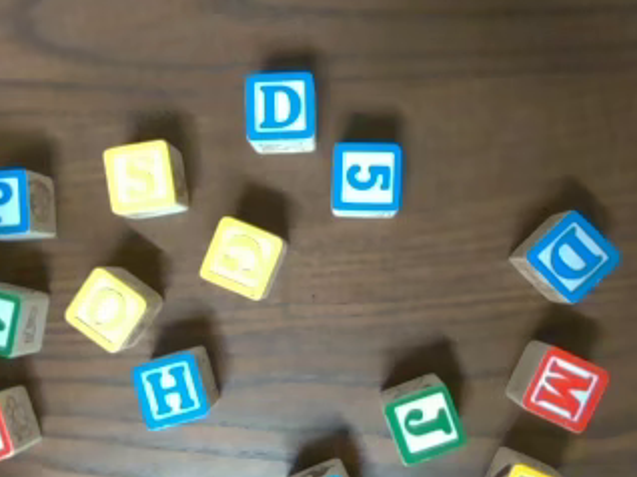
From the camera's view, would pushing the block at (563, 259) on its right side make it slide toward the yellow cube at (247, 251)?

yes

If the image were mistakenly rotated 180 degrees, which side of centre would the block at (563, 259) land on, left or right?

left

